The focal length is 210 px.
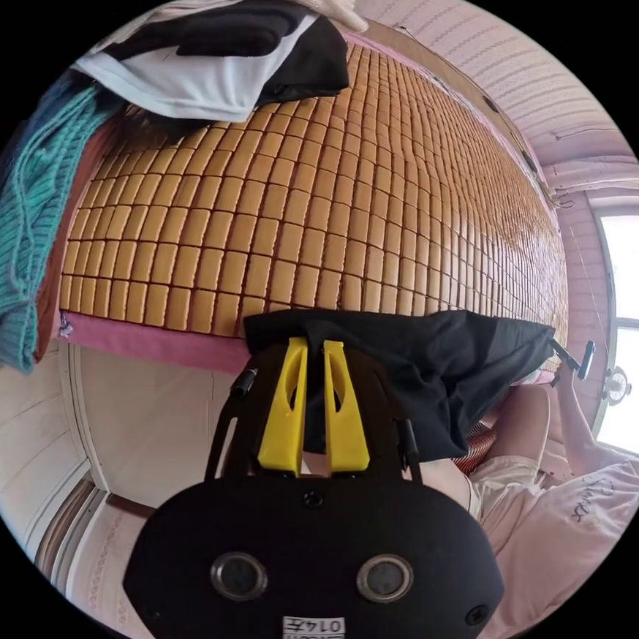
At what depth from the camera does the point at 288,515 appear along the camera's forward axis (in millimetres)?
37

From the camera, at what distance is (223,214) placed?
0.191 metres

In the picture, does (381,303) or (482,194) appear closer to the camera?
(381,303)

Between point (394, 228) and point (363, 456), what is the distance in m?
0.270

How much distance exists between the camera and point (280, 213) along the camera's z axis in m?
0.208

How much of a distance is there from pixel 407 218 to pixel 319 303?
18.1cm

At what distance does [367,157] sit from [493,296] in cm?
35.5

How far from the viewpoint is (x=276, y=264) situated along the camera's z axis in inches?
8.18

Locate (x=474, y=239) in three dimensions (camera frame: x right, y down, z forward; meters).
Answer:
(0.294, -0.160, 0.314)

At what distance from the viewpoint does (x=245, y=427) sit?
2.60 inches

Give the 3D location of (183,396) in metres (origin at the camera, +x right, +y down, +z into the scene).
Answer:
(-0.522, 0.282, 0.646)

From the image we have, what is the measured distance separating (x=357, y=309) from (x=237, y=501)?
214mm

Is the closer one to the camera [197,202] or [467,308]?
[197,202]

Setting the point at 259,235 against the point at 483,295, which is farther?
the point at 483,295

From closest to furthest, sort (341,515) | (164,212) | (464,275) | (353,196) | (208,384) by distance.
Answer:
(341,515)
(164,212)
(353,196)
(464,275)
(208,384)

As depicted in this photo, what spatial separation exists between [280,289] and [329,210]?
11.0cm

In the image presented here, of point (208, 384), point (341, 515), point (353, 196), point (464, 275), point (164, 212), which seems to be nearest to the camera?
point (341, 515)

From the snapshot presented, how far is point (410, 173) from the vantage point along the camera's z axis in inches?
10.32

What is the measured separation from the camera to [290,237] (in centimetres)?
21.2

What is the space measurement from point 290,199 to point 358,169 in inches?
4.41

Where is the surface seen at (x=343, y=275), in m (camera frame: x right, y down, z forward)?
(0.027, -0.050, 0.231)

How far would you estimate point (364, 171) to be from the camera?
0.237 metres

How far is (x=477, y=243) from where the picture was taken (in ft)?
1.039
